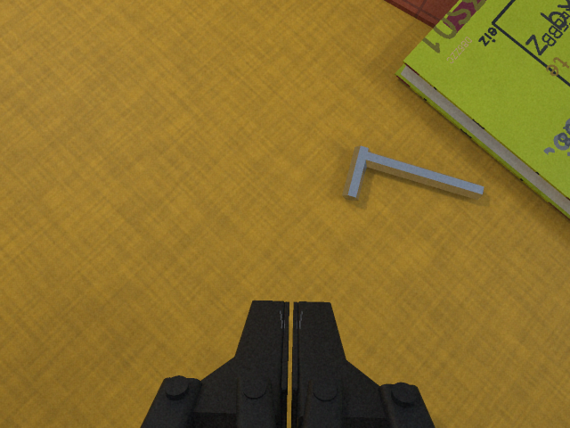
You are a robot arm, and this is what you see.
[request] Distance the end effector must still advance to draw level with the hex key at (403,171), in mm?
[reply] 72 millimeters
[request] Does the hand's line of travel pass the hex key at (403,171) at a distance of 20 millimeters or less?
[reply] no
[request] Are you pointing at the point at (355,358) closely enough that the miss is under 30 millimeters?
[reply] no
